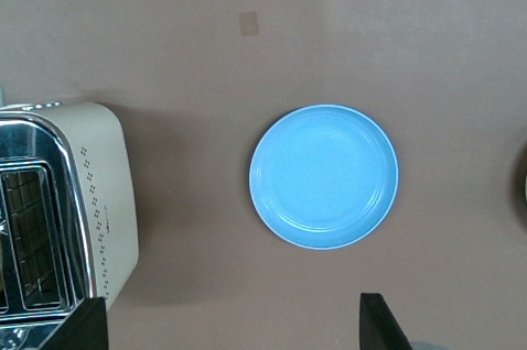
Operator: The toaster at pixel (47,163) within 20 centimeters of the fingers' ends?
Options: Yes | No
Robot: No
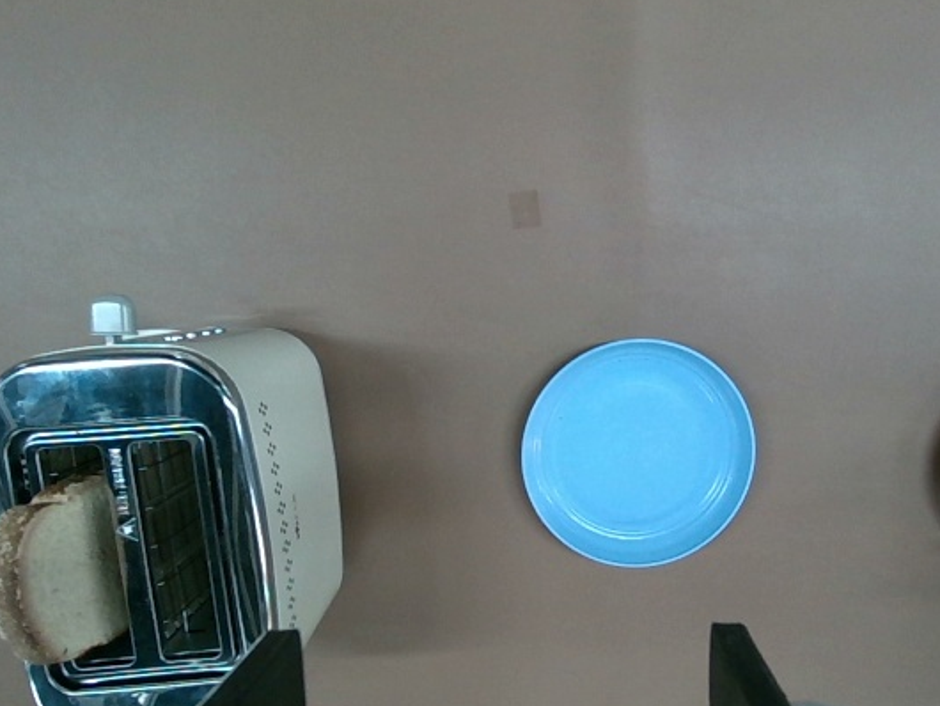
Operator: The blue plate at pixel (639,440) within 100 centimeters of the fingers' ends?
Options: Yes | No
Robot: Yes
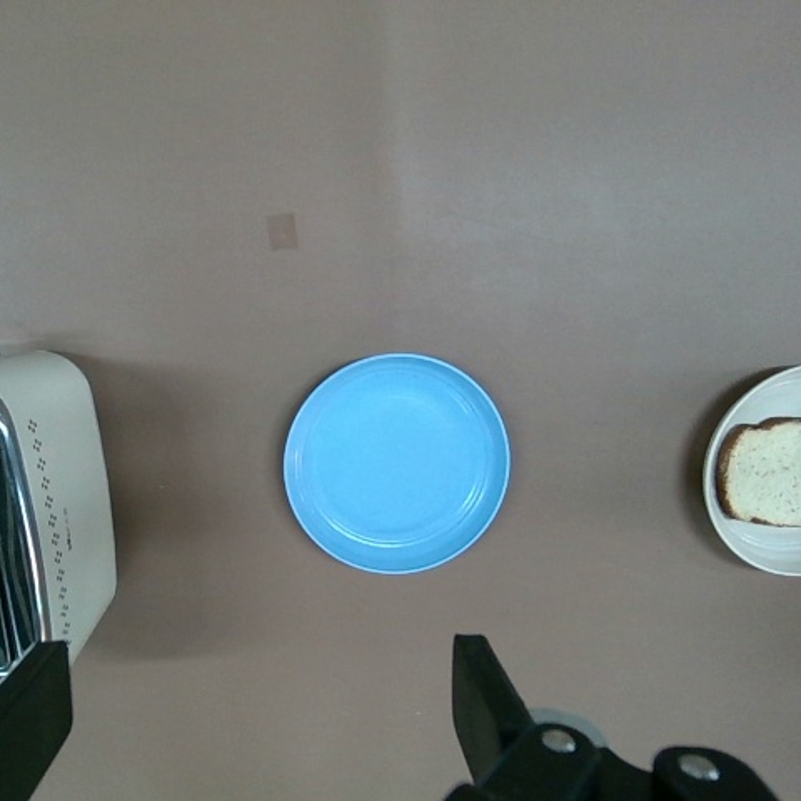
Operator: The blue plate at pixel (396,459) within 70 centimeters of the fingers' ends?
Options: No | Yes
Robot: Yes
